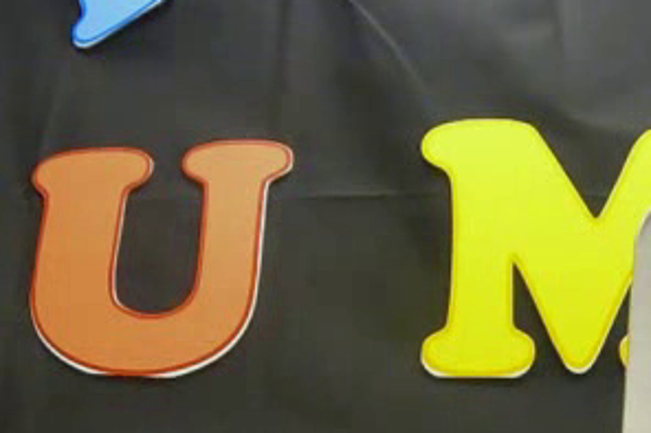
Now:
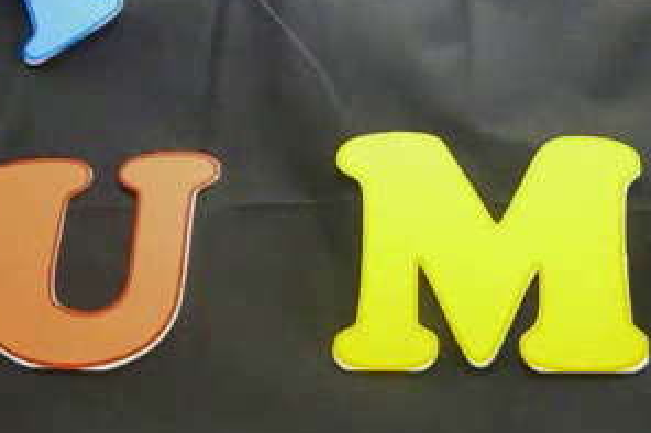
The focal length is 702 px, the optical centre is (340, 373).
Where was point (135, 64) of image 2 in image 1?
[194, 47]
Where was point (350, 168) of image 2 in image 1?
[436, 157]
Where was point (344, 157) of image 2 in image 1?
[429, 145]
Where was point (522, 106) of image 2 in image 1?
[615, 92]
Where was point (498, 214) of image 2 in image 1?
[596, 207]
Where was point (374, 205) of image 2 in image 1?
[464, 197]
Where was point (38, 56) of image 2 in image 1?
[89, 39]
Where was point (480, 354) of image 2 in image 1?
[579, 359]
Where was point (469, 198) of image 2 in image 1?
[565, 190]
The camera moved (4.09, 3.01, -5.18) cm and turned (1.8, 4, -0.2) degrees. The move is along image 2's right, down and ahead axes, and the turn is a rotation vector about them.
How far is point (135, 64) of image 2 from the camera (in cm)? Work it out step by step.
Match in image 1: (194, 47)
Lens distortion: too large to triangulate
Estimated depth ~ 79.6 cm
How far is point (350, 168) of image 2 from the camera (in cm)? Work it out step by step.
Match in image 1: (436, 157)
Lens distortion: too large to triangulate
Estimated depth ~ 75.4 cm
